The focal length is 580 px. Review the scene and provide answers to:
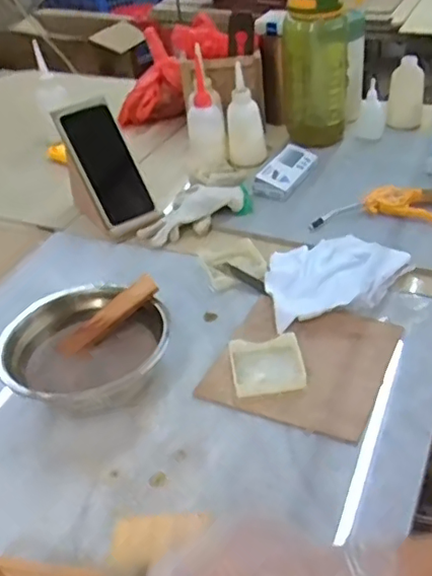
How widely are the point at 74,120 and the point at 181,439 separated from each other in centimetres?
52.3

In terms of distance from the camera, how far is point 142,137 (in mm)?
1226

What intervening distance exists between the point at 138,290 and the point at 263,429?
211 millimetres

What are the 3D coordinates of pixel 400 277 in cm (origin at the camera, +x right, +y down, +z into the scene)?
(23.0, -1.3, 71.7)

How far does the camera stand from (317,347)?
647 millimetres

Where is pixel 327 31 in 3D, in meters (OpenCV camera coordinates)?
(0.184, -0.412, 0.998)

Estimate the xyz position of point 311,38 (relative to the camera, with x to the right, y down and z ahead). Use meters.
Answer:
(0.161, -0.406, 1.009)

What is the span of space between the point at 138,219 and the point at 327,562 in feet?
2.206

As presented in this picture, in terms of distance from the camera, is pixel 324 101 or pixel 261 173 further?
pixel 324 101

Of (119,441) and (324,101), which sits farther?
(324,101)

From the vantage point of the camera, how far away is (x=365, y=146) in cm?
109.3

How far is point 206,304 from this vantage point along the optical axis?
2.443 feet

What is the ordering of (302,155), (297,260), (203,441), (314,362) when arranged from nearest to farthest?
(203,441) → (314,362) → (297,260) → (302,155)

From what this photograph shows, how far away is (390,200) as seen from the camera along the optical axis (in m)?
0.849

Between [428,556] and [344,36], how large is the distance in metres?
0.929

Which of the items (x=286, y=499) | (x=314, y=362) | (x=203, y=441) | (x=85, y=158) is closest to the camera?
(x=286, y=499)

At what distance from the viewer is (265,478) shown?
51.7cm

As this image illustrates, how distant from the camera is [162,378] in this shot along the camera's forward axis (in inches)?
25.15

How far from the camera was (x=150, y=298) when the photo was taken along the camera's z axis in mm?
660

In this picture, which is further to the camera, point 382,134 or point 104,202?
point 382,134

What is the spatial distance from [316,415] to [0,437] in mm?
310

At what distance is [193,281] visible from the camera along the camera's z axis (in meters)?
0.774

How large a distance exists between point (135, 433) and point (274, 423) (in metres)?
0.140
